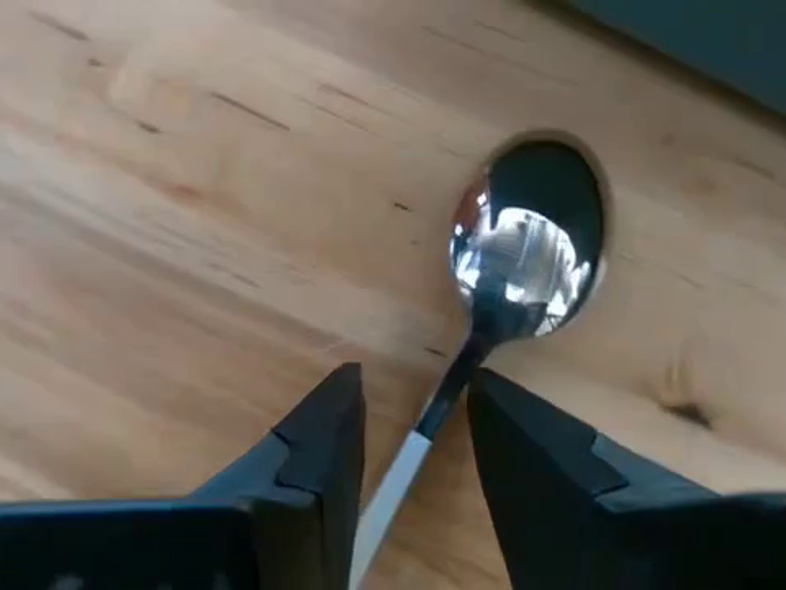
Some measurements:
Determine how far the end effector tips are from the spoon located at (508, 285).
27 mm

